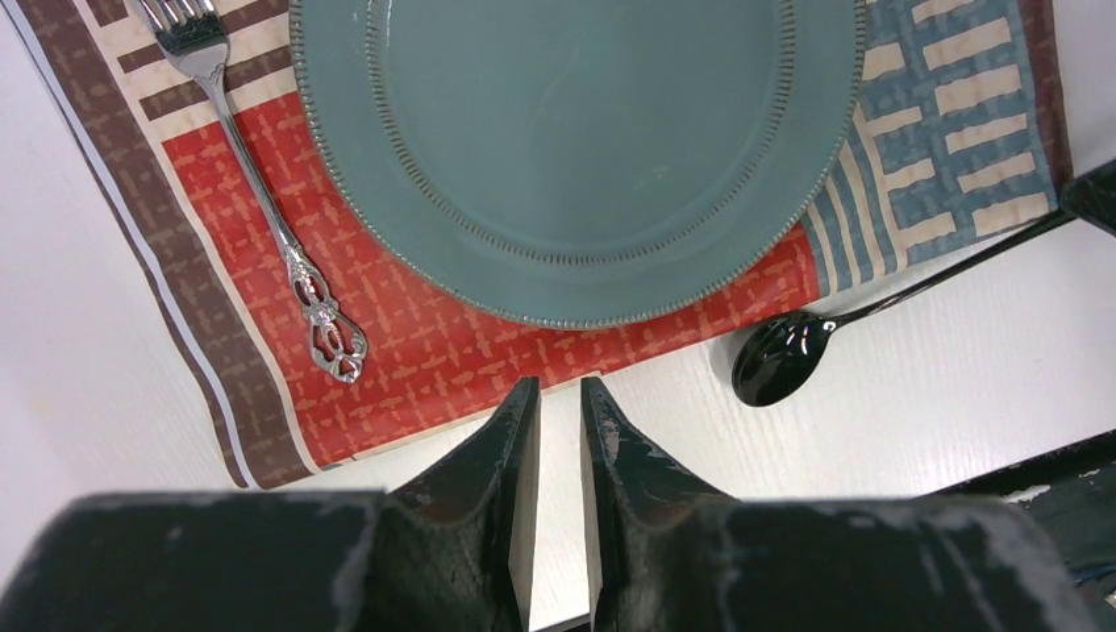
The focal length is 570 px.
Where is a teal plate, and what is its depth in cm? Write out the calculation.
Pixel: (579, 148)
Edge pixels: (325, 164), (832, 164)
Size in the image = 832 - 325 = 507 px
Real size ≈ 20.4 cm
Depth = focal length * real size / size in the image = 570 * 20.4 / 507 = 22.9 cm
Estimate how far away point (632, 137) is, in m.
0.238
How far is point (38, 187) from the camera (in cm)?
23.9
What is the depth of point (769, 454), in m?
0.286
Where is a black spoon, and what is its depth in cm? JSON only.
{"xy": [785, 348], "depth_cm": 25.5}
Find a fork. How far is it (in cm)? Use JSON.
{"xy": [199, 25], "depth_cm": 22.6}
